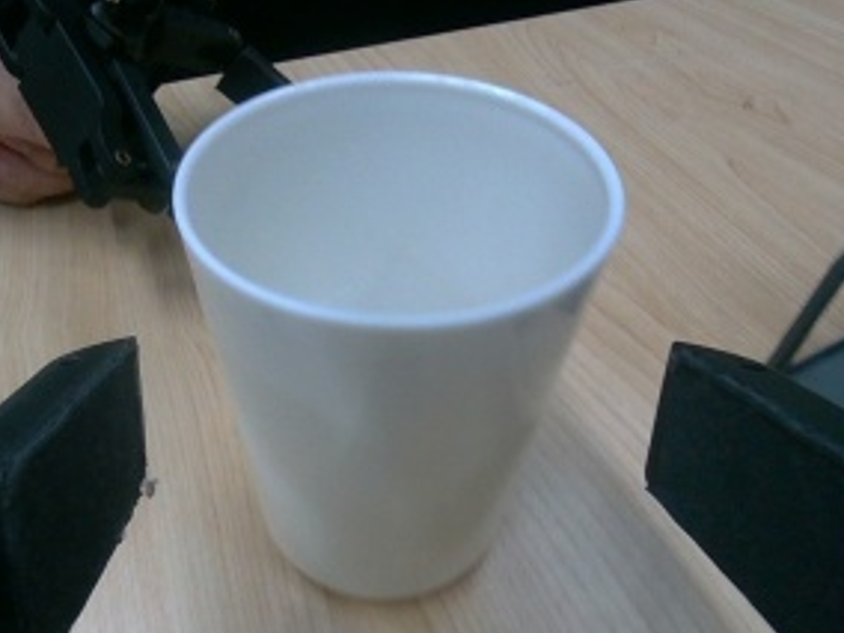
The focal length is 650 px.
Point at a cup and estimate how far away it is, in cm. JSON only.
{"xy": [399, 203], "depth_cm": 14.6}
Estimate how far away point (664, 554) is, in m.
0.165
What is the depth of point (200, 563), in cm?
16.8
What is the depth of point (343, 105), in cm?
13.2
